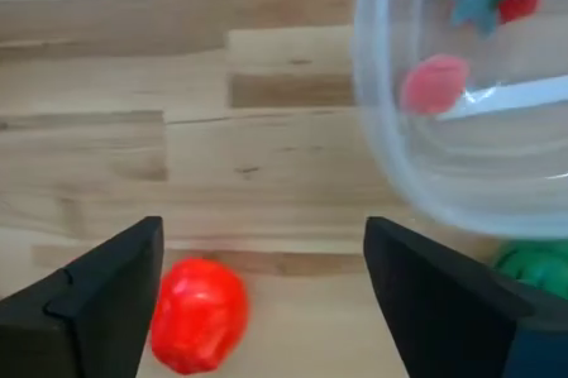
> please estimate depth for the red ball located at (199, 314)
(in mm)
228 mm.
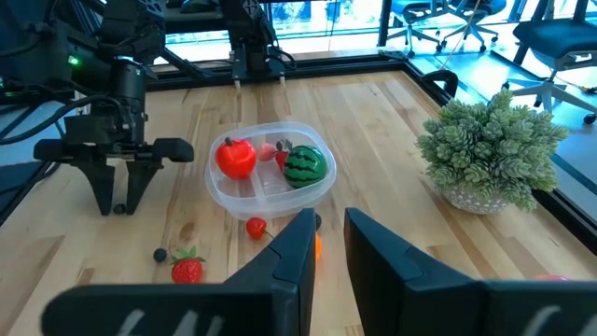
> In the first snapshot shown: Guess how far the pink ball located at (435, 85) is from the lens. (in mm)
219 mm.
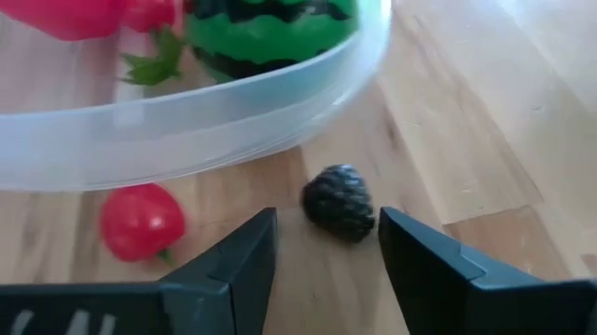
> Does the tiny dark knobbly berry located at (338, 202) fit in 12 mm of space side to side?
No.
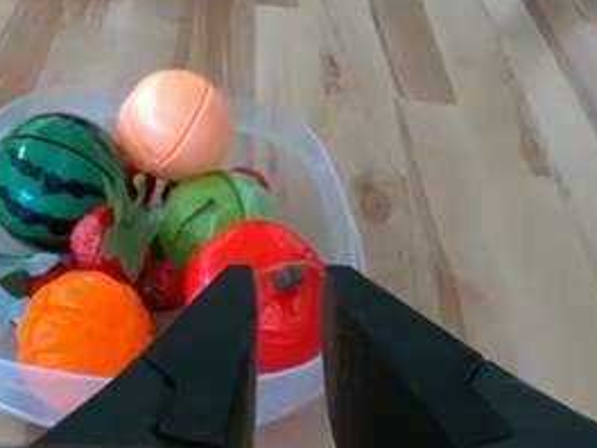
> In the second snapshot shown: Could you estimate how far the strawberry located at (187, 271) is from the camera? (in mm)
309 mm.
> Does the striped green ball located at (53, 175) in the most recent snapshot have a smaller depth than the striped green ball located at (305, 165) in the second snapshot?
Yes.
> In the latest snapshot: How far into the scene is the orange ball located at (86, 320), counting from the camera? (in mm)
259 mm.
